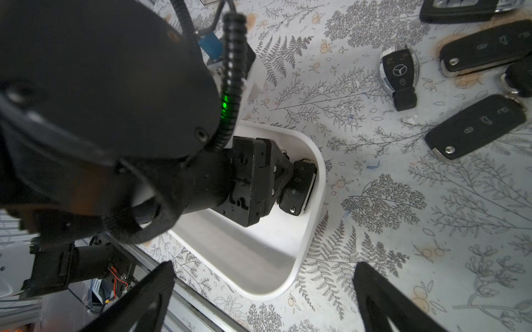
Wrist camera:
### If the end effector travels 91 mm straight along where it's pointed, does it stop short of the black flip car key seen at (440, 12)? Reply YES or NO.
YES.

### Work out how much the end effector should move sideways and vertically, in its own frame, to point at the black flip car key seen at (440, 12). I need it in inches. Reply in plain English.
Aligning the claw with the black flip car key seen at (440, 12) in gripper coordinates takes 7.5 in to the right and 5.4 in up.

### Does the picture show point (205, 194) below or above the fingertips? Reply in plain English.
In the picture, point (205, 194) is above the fingertips.

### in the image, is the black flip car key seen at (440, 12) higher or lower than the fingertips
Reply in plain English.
In the image, the black flip car key seen at (440, 12) appears higher than the fingertips.

